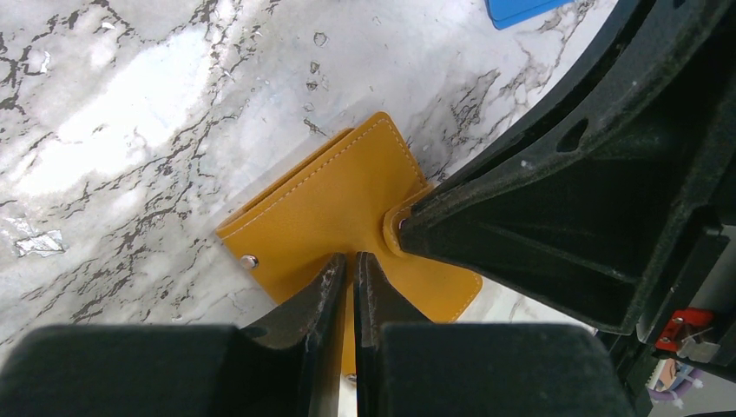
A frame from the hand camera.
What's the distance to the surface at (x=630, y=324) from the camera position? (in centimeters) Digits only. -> 10.8
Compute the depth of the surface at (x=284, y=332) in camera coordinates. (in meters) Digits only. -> 0.073
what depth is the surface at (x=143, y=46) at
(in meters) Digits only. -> 0.124
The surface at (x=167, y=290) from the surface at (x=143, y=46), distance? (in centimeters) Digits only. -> 8.5
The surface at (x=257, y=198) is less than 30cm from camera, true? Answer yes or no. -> yes
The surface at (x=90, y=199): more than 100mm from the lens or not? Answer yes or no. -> yes
